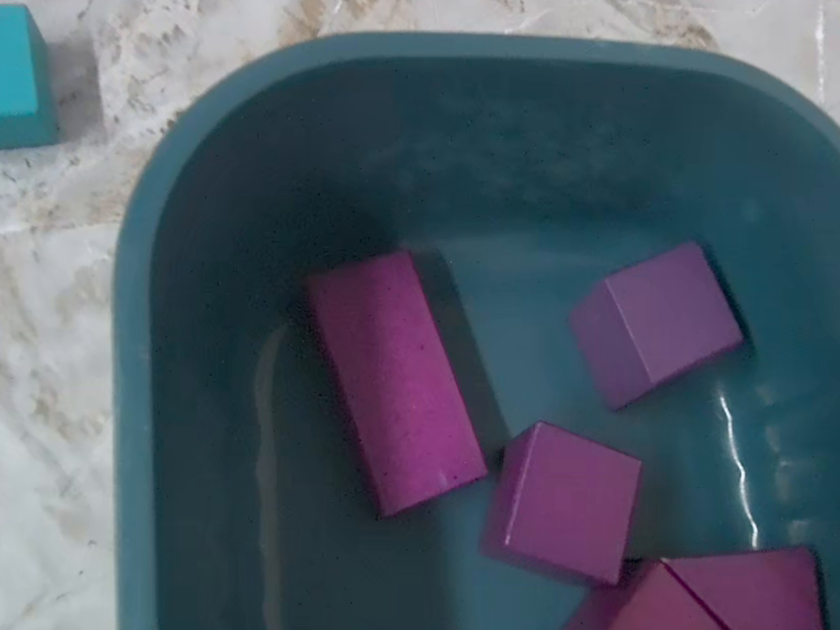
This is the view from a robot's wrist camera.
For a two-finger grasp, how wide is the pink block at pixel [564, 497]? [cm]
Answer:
3.2 centimeters.
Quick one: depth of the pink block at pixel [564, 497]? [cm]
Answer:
15.8 centimeters.
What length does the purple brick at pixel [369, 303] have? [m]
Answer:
0.058 meters.
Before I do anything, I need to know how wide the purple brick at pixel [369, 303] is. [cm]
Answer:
2.7 centimeters.
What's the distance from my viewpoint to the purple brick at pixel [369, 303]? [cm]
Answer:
17.0 centimeters.
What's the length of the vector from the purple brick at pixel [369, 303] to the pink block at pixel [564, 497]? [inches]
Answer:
2.6 inches.
